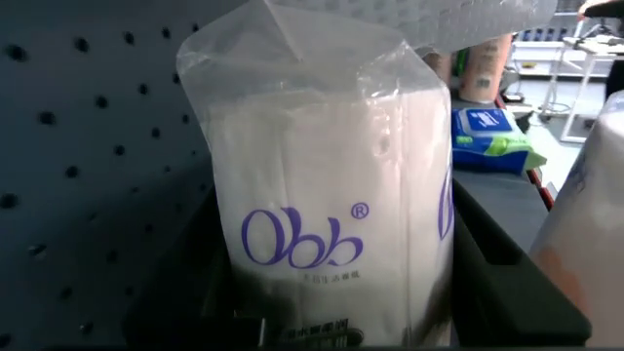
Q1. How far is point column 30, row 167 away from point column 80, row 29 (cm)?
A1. roughly 6.8 centimetres

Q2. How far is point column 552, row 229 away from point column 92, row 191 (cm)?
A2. roughly 27.4 centimetres

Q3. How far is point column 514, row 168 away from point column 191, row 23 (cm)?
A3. roughly 47.9 centimetres

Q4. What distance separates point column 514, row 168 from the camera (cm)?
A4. Depth: 48.3 centimetres.

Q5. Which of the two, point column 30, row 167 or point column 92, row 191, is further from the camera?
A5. Point column 92, row 191 lies farther out.

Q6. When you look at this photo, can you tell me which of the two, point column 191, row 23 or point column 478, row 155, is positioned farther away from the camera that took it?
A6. Point column 478, row 155, it's more distant.

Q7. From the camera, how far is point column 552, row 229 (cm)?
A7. 20.8 centimetres or so.

